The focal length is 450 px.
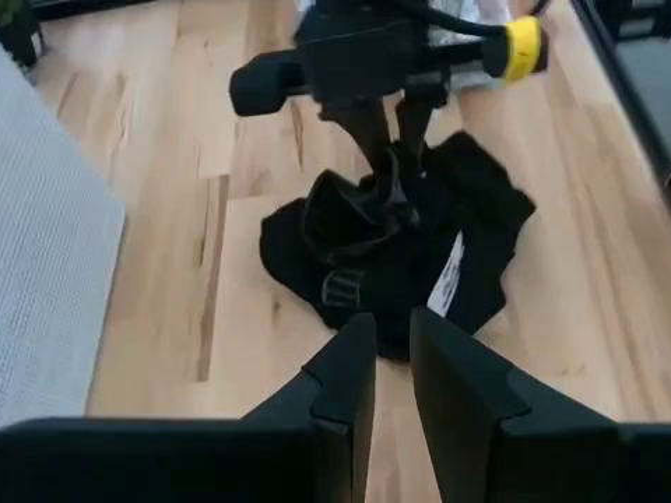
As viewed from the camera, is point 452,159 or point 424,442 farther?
point 452,159

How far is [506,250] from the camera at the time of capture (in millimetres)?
334

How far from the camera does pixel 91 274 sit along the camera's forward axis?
14.41 inches

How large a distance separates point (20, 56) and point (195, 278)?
1.354ft

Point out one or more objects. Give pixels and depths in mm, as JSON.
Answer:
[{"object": "black garment", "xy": [382, 239], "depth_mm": 316}]

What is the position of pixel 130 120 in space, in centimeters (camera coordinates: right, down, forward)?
(-22.2, -14.2, 49.9)

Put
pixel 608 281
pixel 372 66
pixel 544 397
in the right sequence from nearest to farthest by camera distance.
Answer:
1. pixel 544 397
2. pixel 372 66
3. pixel 608 281

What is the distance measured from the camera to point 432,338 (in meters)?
0.088

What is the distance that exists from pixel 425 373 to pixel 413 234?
0.232m

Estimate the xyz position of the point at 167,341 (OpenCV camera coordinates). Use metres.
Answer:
(-0.132, 0.071, 0.359)

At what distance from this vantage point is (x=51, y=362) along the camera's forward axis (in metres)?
0.312

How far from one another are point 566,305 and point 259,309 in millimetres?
230

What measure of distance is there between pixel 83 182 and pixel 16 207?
0.259 feet

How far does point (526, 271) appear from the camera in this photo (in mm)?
336

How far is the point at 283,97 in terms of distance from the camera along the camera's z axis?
0.275 m

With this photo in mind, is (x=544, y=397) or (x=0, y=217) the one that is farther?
(x=0, y=217)

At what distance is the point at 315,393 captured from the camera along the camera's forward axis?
66 mm

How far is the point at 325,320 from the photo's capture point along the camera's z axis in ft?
1.109
